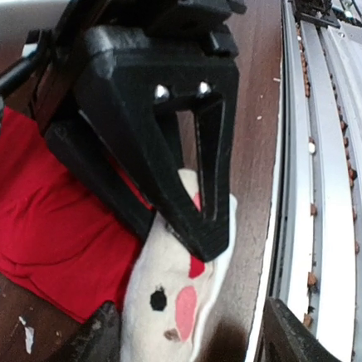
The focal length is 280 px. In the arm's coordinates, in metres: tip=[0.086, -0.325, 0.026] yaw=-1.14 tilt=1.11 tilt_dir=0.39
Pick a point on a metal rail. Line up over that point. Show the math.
Metal rail: pixel (344, 171)
Going straight down, the gripper lands at: (192, 313)
Gap right in the image ≈ 0.104 m
Gap up in the image ≈ 0.088 m
Image right, in the arm's axes = (cos(yaw), sin(yaw)) = (cos(-1.14), sin(-1.14)) = (0.418, -0.909)
Image up, in the arm's axes = (-sin(yaw), cos(yaw)) = (0.909, 0.418)
Move = gap right × image right + gap up × image up = 0.104 × (0.418, -0.909) + 0.088 × (0.909, 0.418) = (0.123, -0.058) m
Goal = tip + move = (0.086, -0.325) + (0.123, -0.058) = (0.209, -0.383) m
Distance to move = √(0.123² + (-0.058)²) = 0.136 m
Lined up already (within 0.02 m)? 0.136 ≥ 0.02, so no
